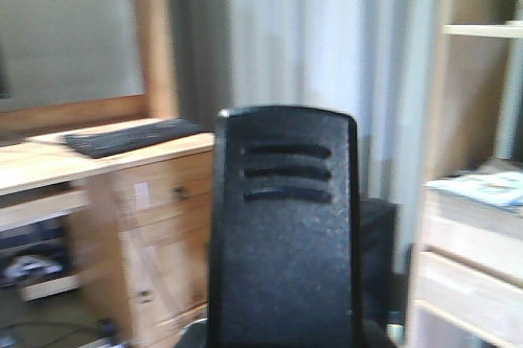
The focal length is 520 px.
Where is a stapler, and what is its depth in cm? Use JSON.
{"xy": [285, 292], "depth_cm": 10.9}
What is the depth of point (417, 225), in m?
1.233
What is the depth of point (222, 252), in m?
0.113
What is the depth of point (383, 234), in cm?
149.8
